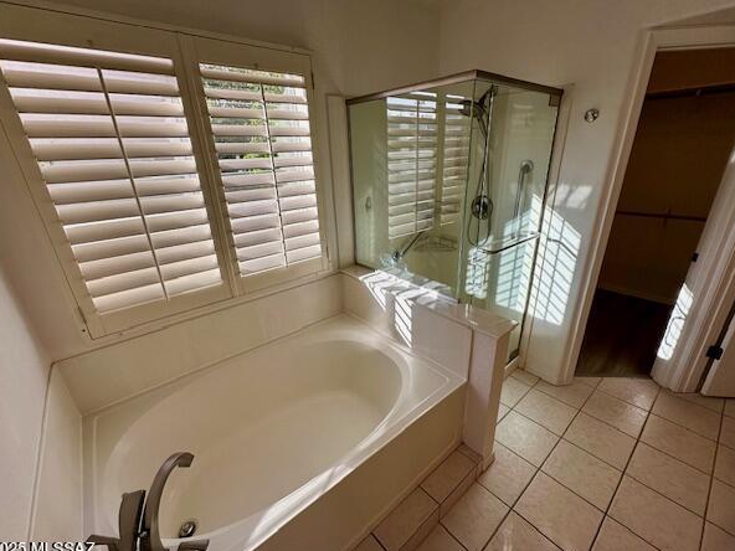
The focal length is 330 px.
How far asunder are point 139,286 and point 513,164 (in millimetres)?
1977

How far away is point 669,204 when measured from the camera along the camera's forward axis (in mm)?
2884

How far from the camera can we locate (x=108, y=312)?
1.33 m

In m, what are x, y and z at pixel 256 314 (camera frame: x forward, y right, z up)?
(1.78, -0.61, -0.22)

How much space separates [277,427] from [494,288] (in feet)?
4.88

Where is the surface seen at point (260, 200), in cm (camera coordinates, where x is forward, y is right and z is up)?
(160, -53, 37)

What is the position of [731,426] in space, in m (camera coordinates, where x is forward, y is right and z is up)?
(1.76, 1.99, -0.82)

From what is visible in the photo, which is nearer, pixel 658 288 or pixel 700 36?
pixel 700 36

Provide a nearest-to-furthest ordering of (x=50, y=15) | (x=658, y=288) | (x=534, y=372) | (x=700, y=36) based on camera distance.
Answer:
(x=50, y=15) < (x=700, y=36) < (x=534, y=372) < (x=658, y=288)

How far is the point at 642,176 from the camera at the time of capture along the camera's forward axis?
9.76ft

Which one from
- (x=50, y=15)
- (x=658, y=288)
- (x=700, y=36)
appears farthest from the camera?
(x=658, y=288)

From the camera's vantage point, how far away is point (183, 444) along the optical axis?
151 centimetres

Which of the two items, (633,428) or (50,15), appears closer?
(50,15)

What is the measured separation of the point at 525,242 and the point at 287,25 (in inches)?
68.6

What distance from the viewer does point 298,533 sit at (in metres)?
1.01

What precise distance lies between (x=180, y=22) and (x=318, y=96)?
633mm

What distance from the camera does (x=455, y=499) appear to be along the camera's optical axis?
4.75 ft

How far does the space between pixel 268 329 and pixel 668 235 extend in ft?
11.6

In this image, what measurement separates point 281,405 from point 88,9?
6.06 feet

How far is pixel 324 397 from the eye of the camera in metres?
1.93

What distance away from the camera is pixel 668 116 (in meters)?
2.74

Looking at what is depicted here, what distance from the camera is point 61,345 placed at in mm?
1284
